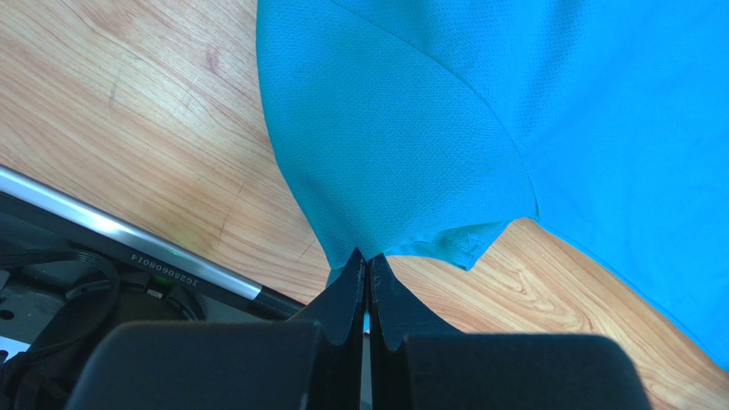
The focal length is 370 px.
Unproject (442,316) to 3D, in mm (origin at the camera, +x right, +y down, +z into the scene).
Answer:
(48, 72, 244)

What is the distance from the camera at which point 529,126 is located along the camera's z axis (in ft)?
0.610

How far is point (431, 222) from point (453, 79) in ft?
0.220

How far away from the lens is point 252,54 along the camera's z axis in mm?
154

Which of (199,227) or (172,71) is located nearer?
(172,71)

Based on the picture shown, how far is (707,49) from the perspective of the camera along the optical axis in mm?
188

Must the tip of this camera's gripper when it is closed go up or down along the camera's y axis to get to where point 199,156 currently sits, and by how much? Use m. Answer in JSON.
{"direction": "up", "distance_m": 0.043}

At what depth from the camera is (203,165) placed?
0.171 meters

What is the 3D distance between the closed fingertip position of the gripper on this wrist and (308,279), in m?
0.074

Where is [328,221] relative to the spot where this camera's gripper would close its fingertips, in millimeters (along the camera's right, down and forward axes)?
(-18, -13, 18)

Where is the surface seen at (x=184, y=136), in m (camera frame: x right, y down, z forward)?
(-0.082, -0.032, 0.164)

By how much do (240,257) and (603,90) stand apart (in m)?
0.208

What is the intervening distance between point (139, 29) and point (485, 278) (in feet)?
0.721

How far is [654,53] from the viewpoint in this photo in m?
0.185

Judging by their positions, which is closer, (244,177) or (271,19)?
(271,19)

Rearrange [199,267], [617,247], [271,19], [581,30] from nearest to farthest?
[271,19] < [581,30] < [199,267] < [617,247]

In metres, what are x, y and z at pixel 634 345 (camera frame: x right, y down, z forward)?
(0.216, 0.112, 0.298)

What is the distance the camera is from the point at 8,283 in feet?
0.563

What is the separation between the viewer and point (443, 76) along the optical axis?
0.549 feet

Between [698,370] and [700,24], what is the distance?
1.030 feet

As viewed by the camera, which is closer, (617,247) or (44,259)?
(44,259)

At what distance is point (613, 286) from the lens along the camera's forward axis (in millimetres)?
261

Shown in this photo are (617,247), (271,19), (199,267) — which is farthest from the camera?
(617,247)

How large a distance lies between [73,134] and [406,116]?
0.143m

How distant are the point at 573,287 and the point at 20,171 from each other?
31.5 cm

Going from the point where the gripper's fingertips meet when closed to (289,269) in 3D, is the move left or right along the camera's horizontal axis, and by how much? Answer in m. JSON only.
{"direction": "left", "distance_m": 0.044}

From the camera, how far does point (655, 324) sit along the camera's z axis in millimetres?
291
